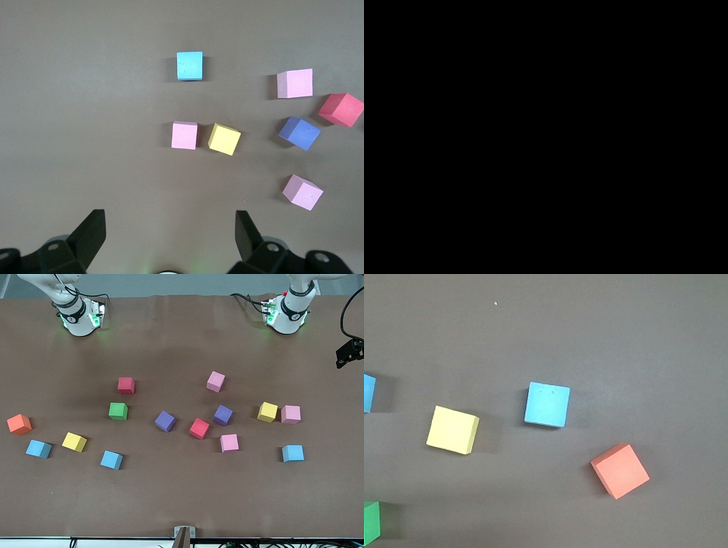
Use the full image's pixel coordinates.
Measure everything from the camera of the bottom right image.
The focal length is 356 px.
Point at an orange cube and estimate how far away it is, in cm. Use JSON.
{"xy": [620, 470], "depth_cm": 53.7}
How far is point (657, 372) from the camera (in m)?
0.58
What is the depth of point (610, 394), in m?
0.59
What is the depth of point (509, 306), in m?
0.58
